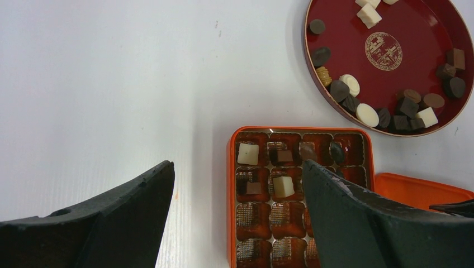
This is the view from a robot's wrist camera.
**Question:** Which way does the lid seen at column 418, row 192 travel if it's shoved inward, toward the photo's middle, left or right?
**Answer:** left

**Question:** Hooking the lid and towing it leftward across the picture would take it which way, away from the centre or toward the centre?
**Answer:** toward the centre

